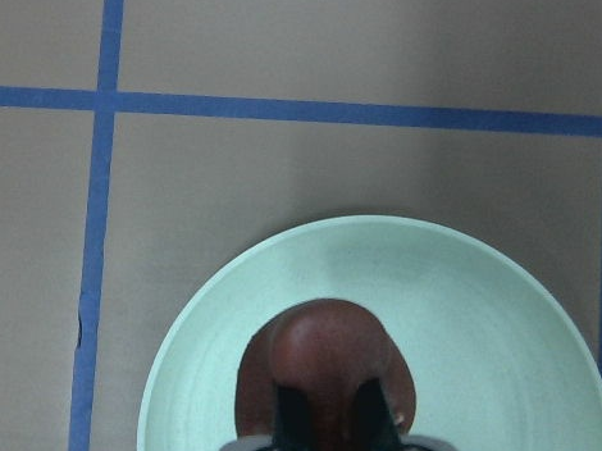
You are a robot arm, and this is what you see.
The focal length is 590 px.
<question>Where in the image do you see a dark reddish-brown rounded bun, and how far from the camera (in cm)?</question>
<answer>x=322, y=351, 15 centimetres</answer>
